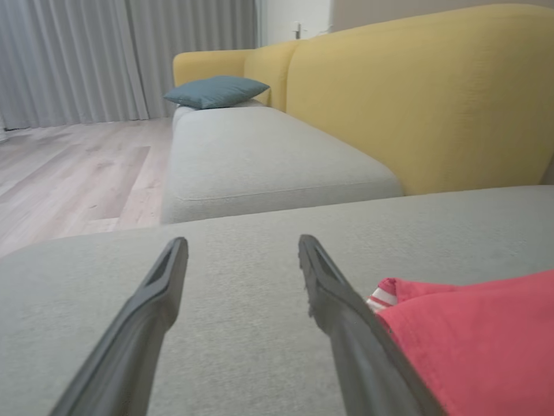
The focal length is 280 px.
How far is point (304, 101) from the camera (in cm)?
127.3
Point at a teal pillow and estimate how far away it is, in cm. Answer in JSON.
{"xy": [220, 91], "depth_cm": 156.4}
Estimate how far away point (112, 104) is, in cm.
332.6
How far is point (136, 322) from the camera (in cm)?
6.9
